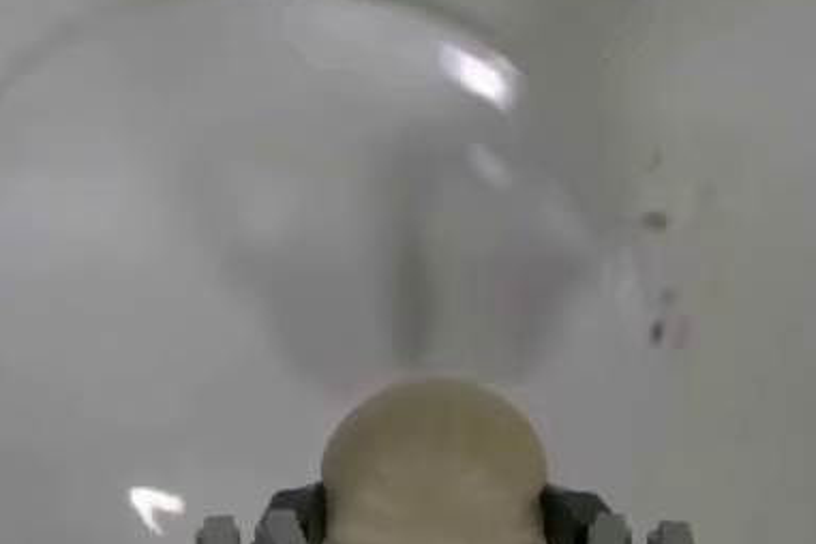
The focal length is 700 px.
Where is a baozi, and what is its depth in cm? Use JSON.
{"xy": [433, 474], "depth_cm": 21.6}
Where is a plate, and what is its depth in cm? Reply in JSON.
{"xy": [136, 262], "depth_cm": 30.1}
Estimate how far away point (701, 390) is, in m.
0.347
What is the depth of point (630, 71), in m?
0.339
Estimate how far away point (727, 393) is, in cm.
34.9
